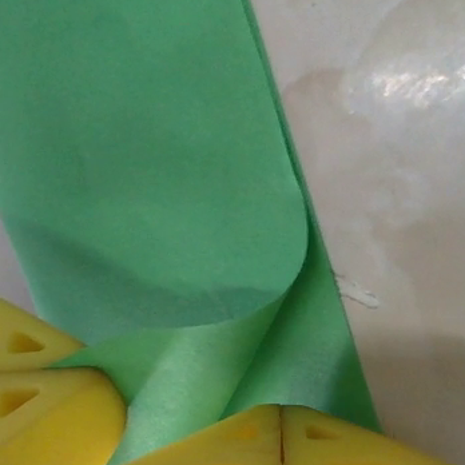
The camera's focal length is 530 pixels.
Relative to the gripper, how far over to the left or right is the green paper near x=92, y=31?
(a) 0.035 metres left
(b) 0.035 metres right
a

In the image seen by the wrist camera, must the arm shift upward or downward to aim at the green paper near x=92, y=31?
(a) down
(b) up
b

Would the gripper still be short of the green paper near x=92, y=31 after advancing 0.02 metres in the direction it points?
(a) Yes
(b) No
a

